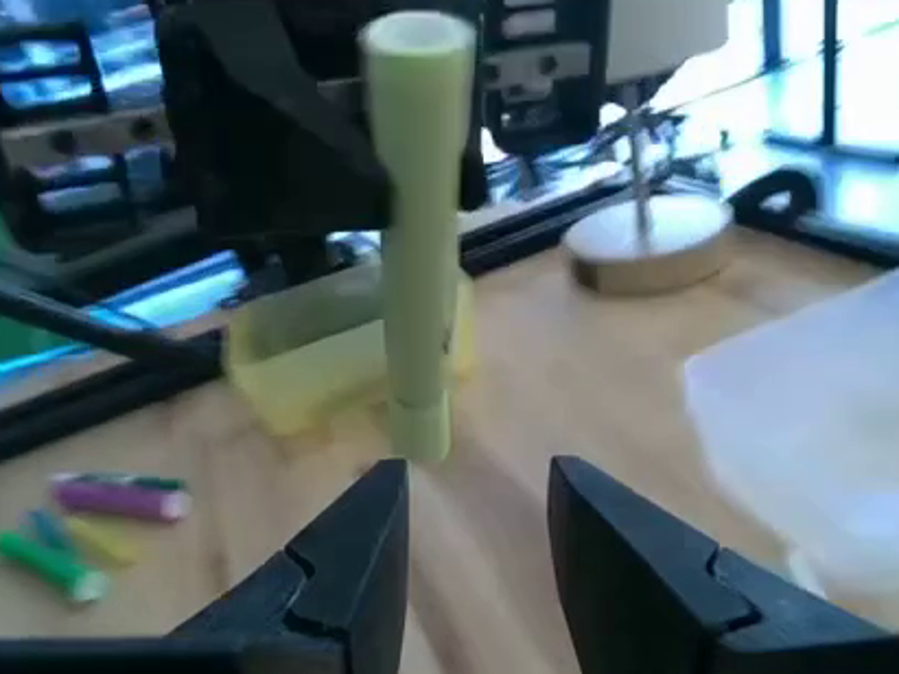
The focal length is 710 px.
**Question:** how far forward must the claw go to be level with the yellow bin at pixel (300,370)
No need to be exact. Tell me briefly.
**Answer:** 38 centimetres forward.

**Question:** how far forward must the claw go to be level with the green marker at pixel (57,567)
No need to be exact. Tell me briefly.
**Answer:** 27 centimetres forward.

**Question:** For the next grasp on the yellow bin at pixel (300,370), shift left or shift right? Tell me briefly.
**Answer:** The answer is left.

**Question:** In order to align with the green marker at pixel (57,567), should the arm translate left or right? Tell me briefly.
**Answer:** Hmm, left.

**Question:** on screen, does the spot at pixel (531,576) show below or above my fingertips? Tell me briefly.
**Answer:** The spot at pixel (531,576) appears below the fingertips in the camera image.

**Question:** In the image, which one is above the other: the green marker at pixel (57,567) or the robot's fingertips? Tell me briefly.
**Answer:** In the image, the robot's fingertips are above the green marker at pixel (57,567).

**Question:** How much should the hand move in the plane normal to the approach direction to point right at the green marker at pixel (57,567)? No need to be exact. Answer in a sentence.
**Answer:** It's 24 centimetres left and 22 centimetres down in the gripper's frame.

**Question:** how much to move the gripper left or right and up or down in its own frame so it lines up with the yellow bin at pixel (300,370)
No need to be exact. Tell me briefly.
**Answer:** Move the gripper 10 centimetres left and 13 centimetres down.

